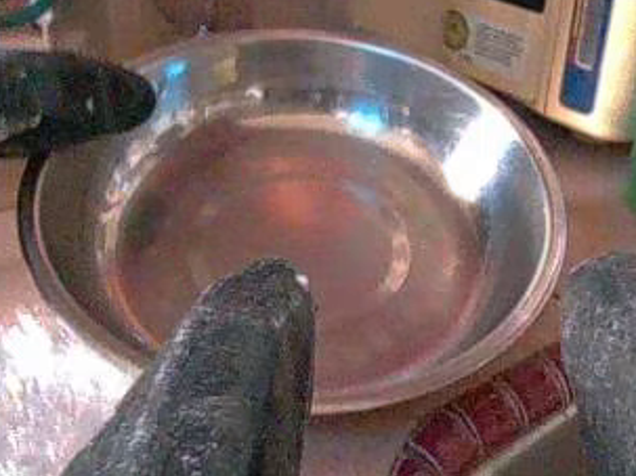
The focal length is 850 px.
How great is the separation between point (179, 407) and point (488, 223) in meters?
0.235

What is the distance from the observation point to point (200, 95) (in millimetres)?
303

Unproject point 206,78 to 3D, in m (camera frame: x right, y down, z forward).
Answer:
(-0.039, -0.056, 0.302)

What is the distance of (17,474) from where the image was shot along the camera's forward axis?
0.627 ft

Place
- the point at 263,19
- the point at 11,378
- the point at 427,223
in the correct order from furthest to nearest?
1. the point at 263,19
2. the point at 427,223
3. the point at 11,378

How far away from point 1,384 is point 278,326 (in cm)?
15.9

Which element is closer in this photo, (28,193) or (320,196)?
(28,193)

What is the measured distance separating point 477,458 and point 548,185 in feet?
0.309

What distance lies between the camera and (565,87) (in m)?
0.360

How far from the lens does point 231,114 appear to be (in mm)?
308

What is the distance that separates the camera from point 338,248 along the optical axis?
29.5cm

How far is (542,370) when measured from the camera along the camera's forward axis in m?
0.257

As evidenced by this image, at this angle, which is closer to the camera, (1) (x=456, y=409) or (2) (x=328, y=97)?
(1) (x=456, y=409)

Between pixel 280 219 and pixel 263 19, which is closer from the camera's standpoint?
pixel 280 219

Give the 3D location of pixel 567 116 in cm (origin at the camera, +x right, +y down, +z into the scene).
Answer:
(11.0, -5.3, 36.4)

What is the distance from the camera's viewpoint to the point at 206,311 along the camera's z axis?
84mm

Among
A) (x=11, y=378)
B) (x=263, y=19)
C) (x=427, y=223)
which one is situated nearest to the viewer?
(x=11, y=378)

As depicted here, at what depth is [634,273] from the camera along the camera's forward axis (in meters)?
0.089

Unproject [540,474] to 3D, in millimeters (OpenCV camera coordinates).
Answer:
(68, 73, 253)

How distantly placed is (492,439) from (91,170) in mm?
148

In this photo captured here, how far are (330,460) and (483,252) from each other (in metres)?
0.099

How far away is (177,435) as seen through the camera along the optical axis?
6.6 centimetres

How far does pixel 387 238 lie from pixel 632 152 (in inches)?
4.90
